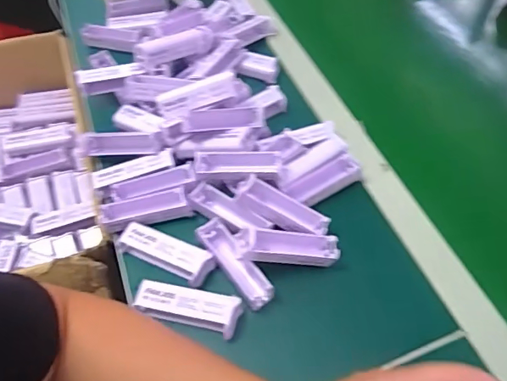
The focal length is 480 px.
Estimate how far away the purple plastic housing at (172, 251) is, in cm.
52.0
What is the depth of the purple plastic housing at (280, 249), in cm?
49.3
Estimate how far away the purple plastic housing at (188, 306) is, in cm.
48.0
